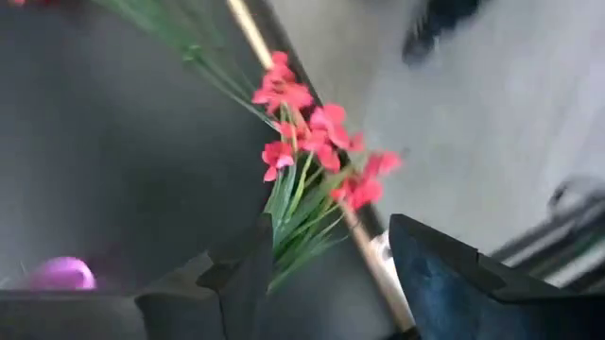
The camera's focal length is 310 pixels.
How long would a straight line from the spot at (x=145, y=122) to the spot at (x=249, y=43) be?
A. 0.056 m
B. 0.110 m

B

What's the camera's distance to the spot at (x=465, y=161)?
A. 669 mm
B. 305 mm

B

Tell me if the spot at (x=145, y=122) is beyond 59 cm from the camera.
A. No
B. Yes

A

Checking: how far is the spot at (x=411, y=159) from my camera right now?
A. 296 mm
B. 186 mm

A

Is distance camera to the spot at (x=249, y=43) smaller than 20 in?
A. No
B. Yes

B

